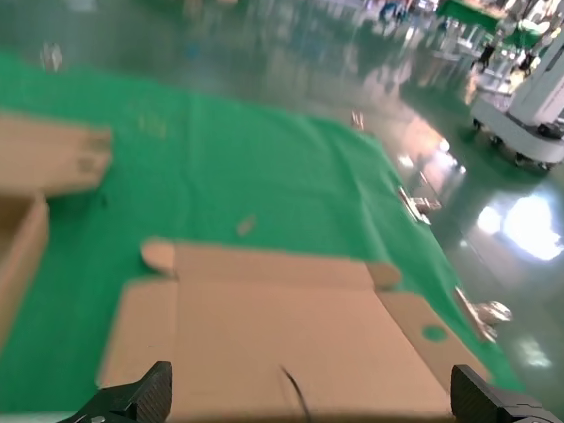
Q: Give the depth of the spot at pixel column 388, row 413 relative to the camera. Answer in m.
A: 0.302 m.
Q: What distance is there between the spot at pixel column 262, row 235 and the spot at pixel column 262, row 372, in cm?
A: 21.4 cm.
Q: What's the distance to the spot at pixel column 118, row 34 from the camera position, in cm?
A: 286.5 cm.
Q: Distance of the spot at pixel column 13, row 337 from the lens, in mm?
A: 324 mm.
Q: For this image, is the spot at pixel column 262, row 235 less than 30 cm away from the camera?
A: No.
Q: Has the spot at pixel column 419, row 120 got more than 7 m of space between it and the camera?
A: No.
